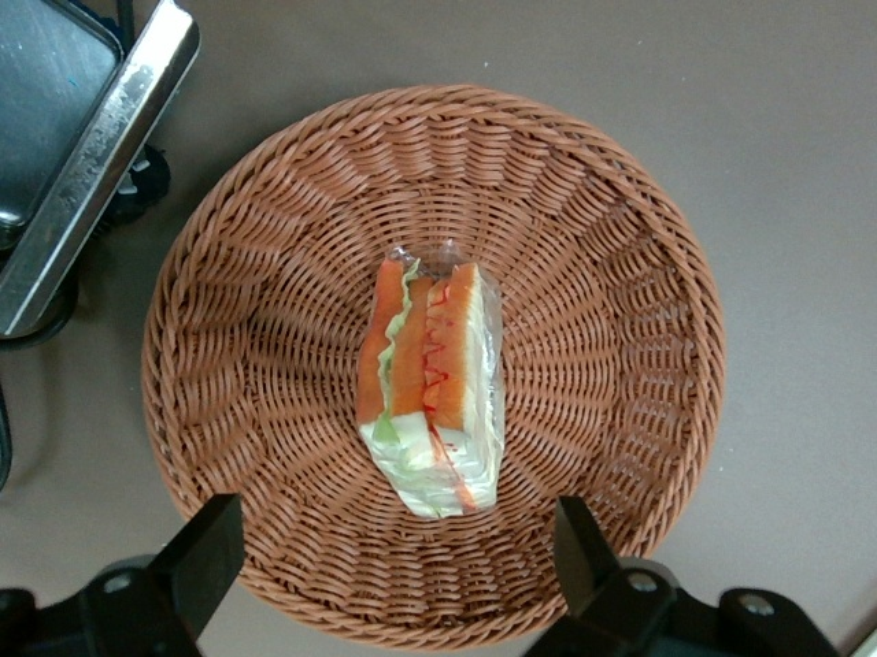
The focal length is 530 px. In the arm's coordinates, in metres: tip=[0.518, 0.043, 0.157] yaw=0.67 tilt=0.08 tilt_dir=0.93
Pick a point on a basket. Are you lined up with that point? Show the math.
Basket: at (613, 349)
Going straight down, the gripper lands at: (401, 460)
Offset right in the picture ~ 0.125 m
Offset up in the picture ~ 0.021 m
Picture right, in the arm's axes = (cos(yaw), sin(yaw)) = (cos(0.67), sin(0.67)) = (0.784, 0.621)
Picture up, in the arm's axes = (-sin(yaw), cos(yaw)) = (-0.621, 0.784)
Move = offset right * picture right + offset up * picture up = 0.125 * (0.784, 0.621) + 0.021 * (-0.621, 0.784) = (0.085, 0.094) m
Target = tip + move = (0.518, 0.043) + (0.085, 0.094) = (0.603, 0.137) m
Distance to move = sqrt(0.085**2 + 0.094**2) = 0.127 m
Lined up (within 0.02 m)? 0.127 >= 0.02, so no
